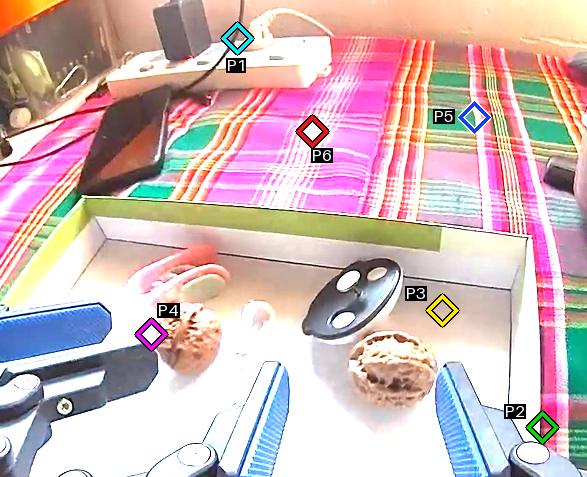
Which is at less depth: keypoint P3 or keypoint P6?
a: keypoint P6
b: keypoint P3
b
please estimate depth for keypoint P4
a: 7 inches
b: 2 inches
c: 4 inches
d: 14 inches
a
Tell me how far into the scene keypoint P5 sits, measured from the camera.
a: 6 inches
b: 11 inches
b
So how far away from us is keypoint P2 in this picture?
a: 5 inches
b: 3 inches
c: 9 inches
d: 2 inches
a
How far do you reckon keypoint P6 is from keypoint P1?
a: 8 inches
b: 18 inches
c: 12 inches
c
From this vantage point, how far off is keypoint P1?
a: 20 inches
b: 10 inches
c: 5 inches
a
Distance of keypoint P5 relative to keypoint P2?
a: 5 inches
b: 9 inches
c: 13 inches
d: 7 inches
b
